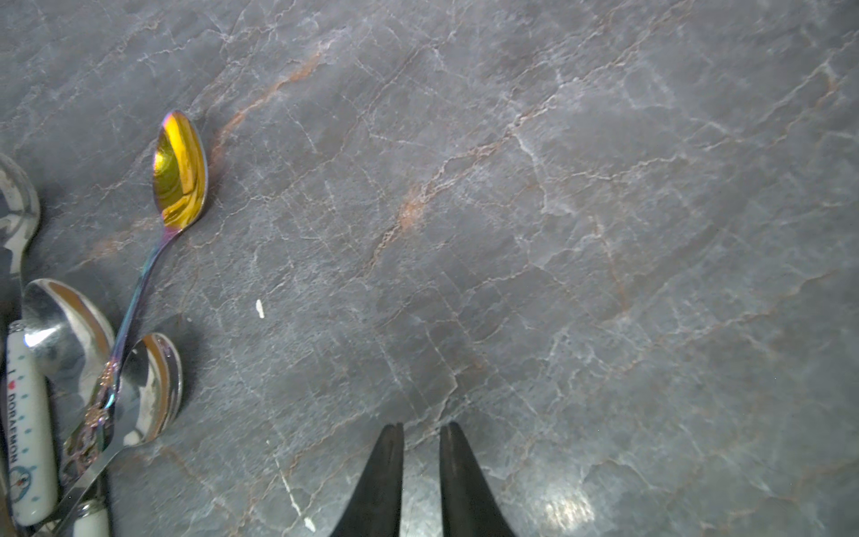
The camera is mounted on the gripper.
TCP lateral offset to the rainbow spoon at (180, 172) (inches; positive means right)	-4.7
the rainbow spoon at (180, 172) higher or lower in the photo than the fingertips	higher
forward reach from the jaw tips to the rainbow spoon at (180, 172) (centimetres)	8.7
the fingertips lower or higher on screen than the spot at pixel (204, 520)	higher
